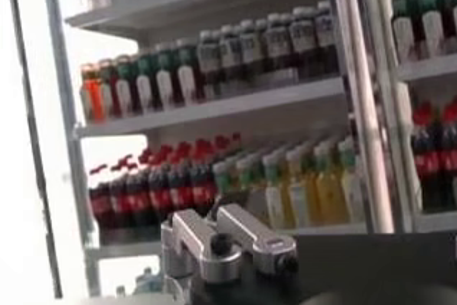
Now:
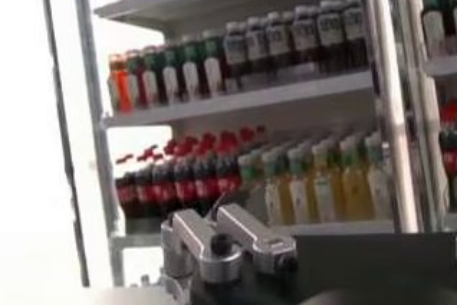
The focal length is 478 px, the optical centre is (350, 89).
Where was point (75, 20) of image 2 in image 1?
[46, 30]
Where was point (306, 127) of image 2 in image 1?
[281, 133]
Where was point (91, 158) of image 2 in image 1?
[64, 170]
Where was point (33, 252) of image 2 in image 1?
[6, 267]
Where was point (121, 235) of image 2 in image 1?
[96, 246]
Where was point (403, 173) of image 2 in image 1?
[378, 177]
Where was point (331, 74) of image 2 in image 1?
[305, 80]
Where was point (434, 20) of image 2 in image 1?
[404, 26]
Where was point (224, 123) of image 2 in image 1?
[200, 130]
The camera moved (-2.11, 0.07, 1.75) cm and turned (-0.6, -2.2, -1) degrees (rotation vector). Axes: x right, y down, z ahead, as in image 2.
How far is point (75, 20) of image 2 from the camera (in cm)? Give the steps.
Match in image 1: (46, 30)
Lens distortion: small
Corrected for the turn = (46, 30) rotated by (0.6, 2.2, 1) degrees = (72, 21)
Shift in x = 72 - 75 = -3 px, too small to triangulate
Depth by eye ≈ 223.8 cm
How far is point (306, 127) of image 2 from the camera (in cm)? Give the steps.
Match in image 1: (281, 133)
Lens distortion: small
Corrected for the turn = (281, 133) rotated by (0.6, 2.2, 1) degrees = (299, 127)
Shift in x = 299 - 306 = -7 px, too small to triangulate
Depth by eye ≈ 156.8 cm
